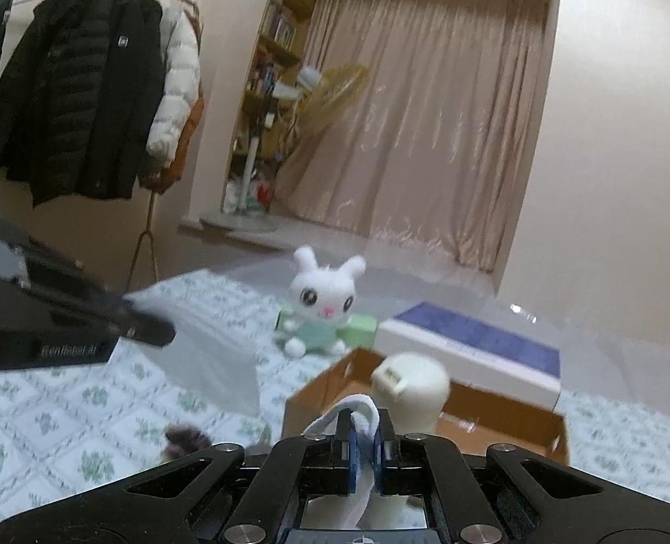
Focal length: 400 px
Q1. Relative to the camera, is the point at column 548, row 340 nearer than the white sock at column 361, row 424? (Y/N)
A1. N

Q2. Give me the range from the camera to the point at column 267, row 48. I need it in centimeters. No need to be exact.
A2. 210 cm

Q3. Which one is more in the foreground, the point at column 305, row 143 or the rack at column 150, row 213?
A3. the rack at column 150, row 213

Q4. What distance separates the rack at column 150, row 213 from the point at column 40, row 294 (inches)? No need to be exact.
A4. 67 in

